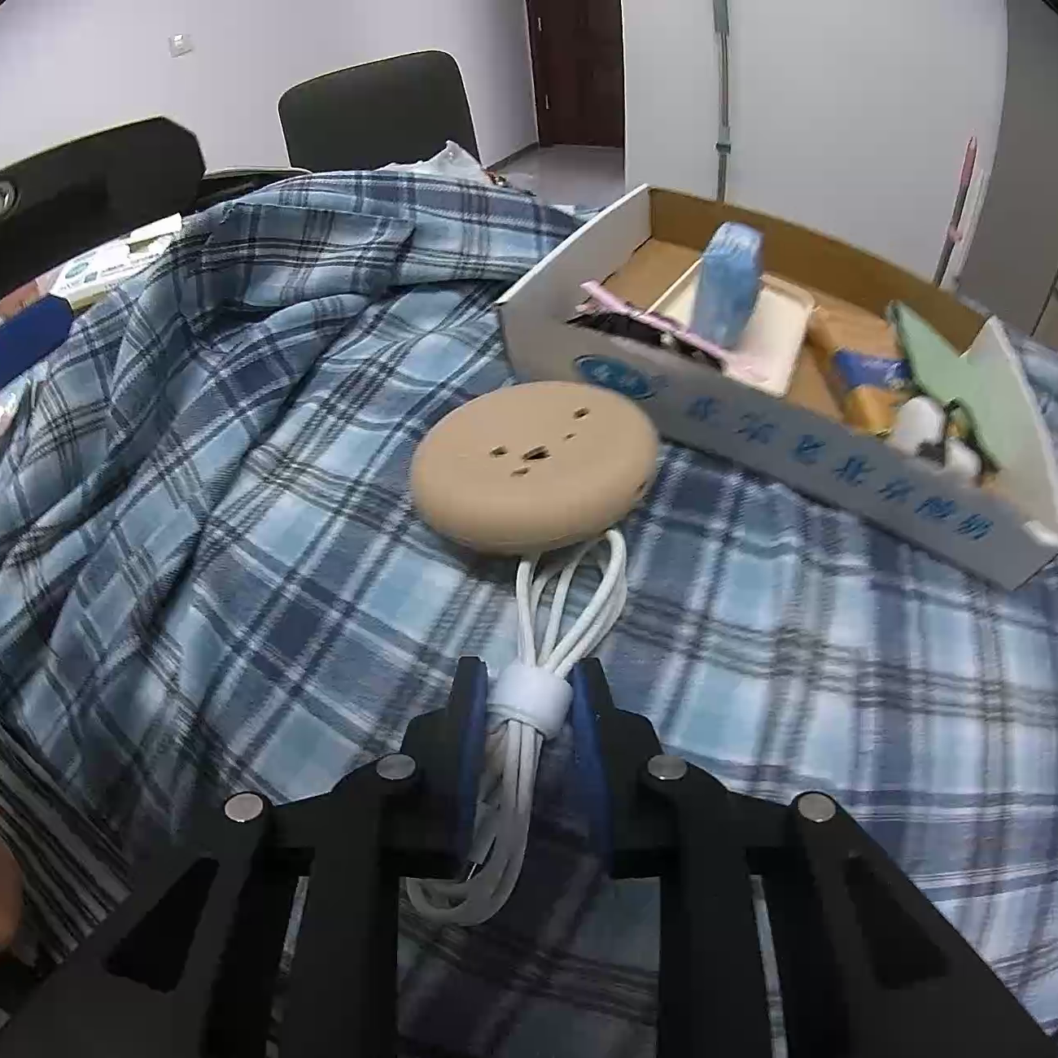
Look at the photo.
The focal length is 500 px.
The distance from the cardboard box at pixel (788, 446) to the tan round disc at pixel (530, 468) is 8.9 cm.
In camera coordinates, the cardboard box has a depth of 14.9 cm.
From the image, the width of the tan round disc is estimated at 7.5 cm.
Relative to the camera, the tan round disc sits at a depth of 14.1 cm.
